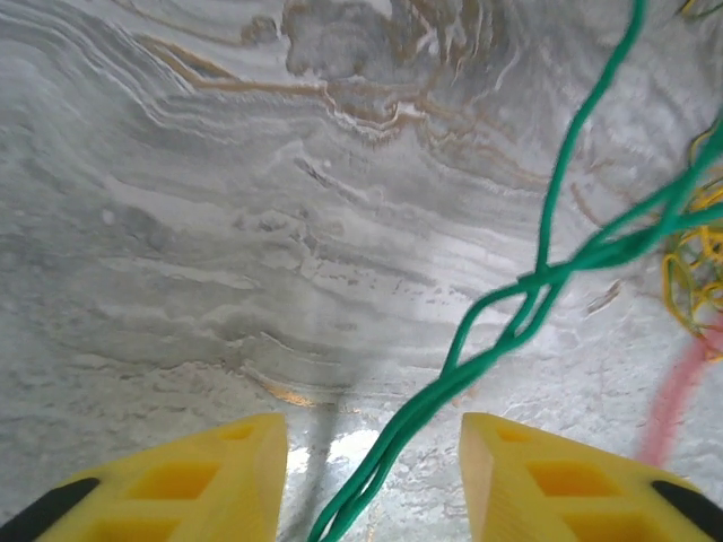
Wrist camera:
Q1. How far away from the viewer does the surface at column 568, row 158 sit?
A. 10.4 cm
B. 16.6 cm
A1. B

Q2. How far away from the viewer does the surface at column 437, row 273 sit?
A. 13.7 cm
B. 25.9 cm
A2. A

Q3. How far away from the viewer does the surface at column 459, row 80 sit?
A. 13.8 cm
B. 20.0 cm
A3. A

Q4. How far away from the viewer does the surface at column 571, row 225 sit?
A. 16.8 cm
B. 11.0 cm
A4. A

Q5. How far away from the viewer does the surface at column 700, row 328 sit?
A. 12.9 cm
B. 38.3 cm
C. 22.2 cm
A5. C

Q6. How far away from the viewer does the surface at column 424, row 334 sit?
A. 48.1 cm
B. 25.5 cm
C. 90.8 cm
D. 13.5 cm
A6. D

